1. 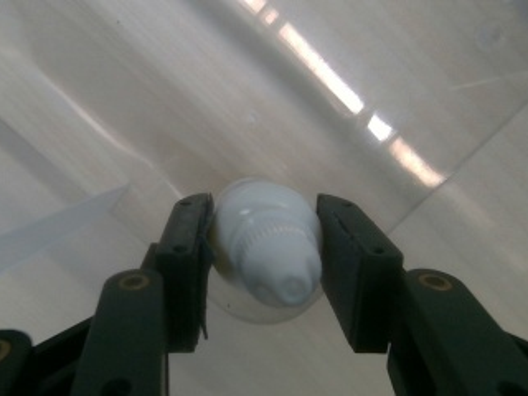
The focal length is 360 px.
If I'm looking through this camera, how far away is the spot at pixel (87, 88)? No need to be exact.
136 mm.
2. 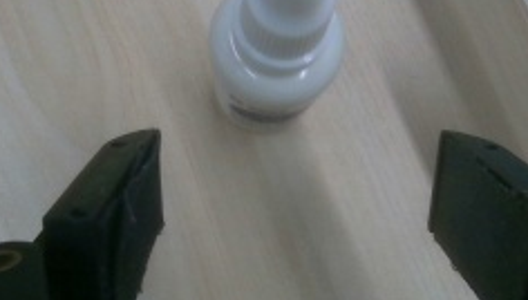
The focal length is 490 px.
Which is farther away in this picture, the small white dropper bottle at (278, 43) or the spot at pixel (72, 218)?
The small white dropper bottle at (278, 43).
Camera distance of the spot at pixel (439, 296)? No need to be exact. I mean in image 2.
154 mm.
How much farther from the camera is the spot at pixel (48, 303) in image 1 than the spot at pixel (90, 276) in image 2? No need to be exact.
87 mm.
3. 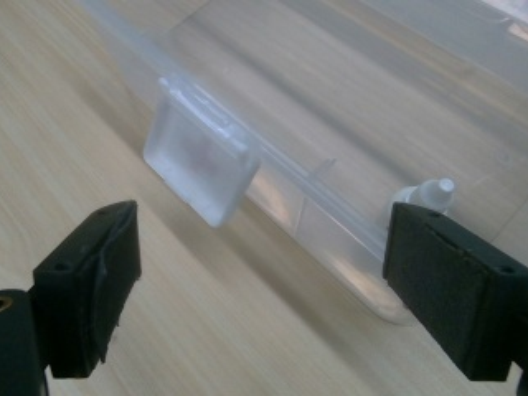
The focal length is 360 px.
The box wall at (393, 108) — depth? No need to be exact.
288 mm.
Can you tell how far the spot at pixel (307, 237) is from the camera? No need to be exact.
247 mm.
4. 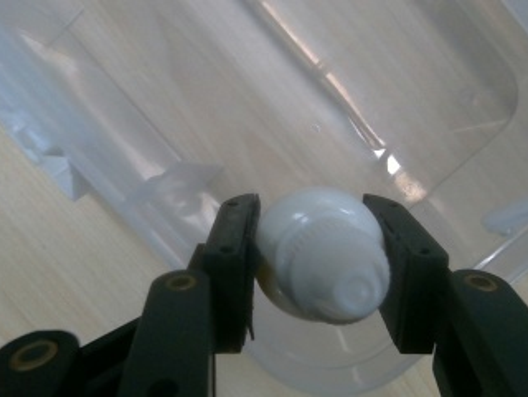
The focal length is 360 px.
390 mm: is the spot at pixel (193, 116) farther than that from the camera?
No.
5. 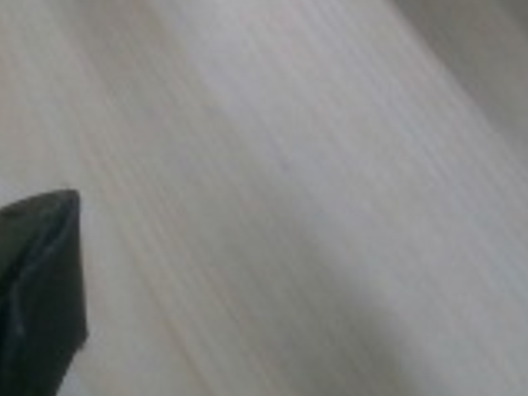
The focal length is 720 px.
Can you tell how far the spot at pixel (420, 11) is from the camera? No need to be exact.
170 mm.
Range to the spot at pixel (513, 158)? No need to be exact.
162 mm.
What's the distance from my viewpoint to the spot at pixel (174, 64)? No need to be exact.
167 mm.
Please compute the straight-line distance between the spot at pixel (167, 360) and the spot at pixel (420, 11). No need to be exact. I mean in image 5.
98 mm.
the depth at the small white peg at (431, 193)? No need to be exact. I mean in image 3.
173 mm.
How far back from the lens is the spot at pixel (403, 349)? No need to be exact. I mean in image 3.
219 mm.
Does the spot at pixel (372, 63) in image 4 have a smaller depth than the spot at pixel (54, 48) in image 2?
No.
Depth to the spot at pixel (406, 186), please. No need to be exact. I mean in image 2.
156 mm.
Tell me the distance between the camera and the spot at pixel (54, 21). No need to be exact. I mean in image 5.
169 mm.
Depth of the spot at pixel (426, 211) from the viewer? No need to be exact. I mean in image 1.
150 mm.
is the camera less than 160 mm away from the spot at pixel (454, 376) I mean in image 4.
Yes.
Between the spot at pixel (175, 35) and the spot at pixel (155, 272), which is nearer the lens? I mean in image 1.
The spot at pixel (155, 272).
